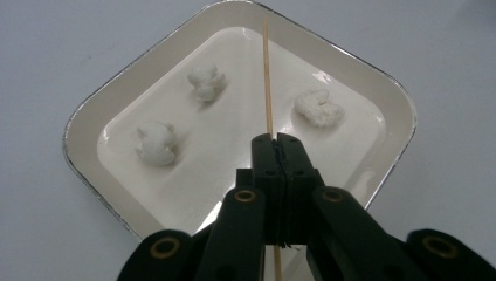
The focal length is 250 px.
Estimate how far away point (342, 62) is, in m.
0.157
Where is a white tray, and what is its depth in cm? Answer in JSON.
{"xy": [166, 197], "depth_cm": 13.6}
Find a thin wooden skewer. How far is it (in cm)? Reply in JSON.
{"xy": [277, 267], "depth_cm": 11.9}
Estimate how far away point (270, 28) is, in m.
0.174
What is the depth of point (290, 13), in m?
0.194
